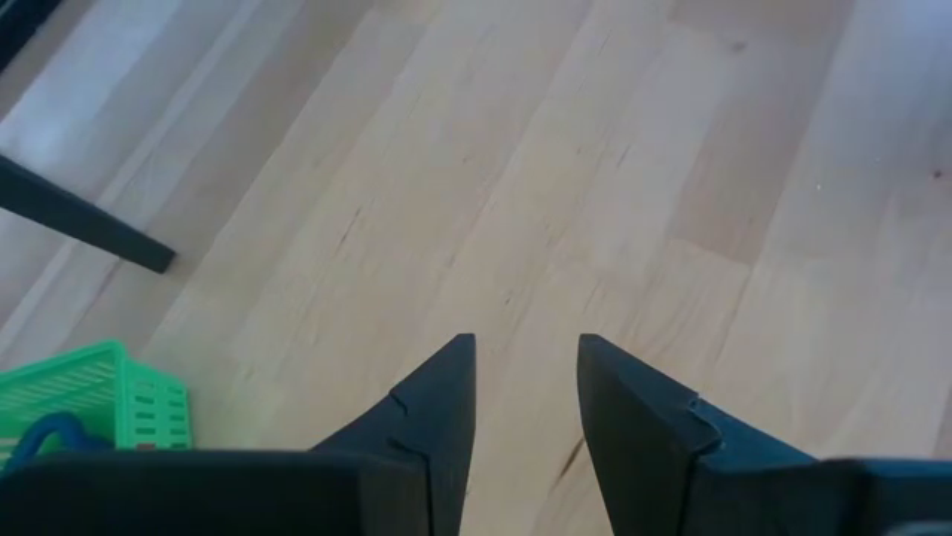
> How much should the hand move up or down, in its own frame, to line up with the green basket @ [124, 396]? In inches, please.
down: 2.6 in
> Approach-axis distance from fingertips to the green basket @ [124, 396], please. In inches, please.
about 3.2 in
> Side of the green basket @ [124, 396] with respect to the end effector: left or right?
left
